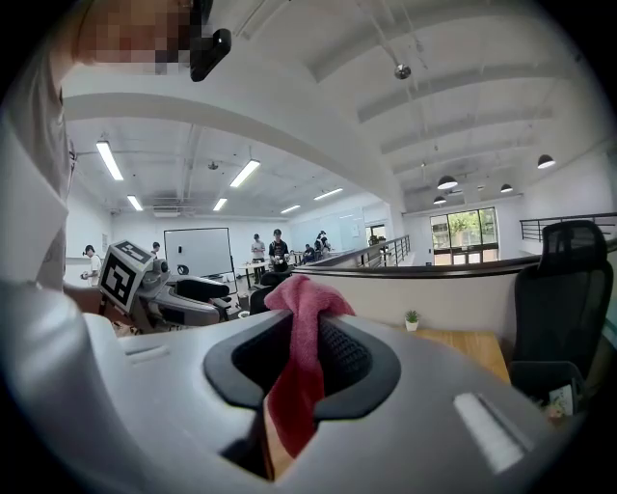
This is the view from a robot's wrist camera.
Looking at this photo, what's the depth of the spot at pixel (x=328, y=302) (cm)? I'd say 9.9 cm.
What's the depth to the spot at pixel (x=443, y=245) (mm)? It's about 4623 mm away.
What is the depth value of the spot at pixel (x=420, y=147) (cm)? The depth is 302.5 cm.
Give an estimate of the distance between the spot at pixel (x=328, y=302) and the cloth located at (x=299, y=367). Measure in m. Roughly 0.056 m.
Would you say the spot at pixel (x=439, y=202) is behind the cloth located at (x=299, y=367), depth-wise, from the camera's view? Yes.
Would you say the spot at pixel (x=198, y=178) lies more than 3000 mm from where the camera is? Yes.
